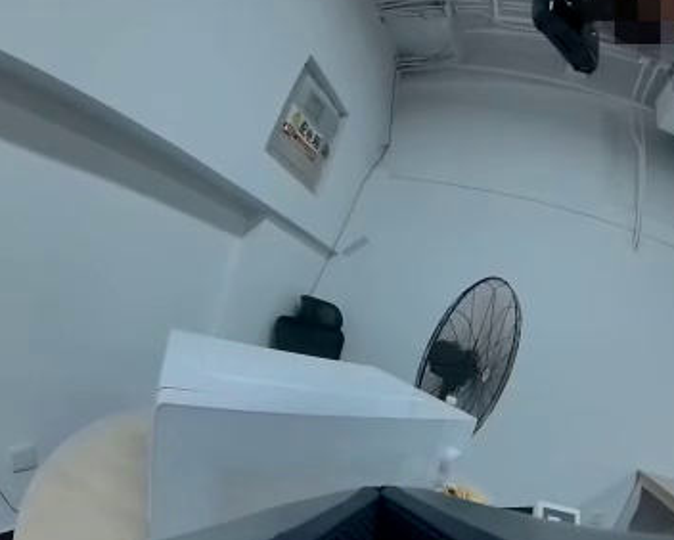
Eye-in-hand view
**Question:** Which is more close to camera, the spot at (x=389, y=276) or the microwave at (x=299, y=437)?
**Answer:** The microwave at (x=299, y=437).

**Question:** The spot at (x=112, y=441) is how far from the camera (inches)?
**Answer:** Around 16.9 inches.

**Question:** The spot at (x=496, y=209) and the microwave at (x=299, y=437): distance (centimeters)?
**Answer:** Around 181.1 centimeters.

